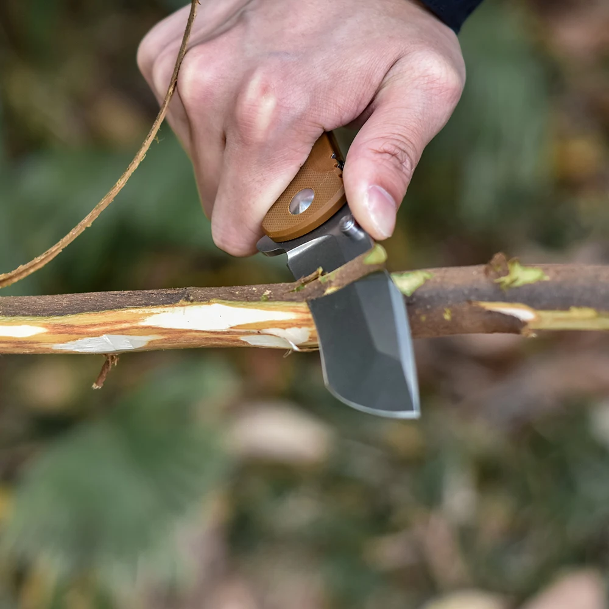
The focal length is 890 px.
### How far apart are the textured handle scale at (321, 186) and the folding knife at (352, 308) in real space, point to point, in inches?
Around 2.5 inches

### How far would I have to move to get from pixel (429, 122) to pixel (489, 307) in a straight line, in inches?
Around 3.5 inches

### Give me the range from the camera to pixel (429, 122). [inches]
Around 15.7 inches

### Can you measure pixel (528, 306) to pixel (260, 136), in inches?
Around 5.5 inches

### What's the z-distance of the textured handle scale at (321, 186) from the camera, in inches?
Around 15.4 inches

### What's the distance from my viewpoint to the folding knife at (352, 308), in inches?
Around 14.2 inches

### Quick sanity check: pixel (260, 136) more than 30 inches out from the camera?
No

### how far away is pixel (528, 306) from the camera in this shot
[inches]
Around 14.4 inches

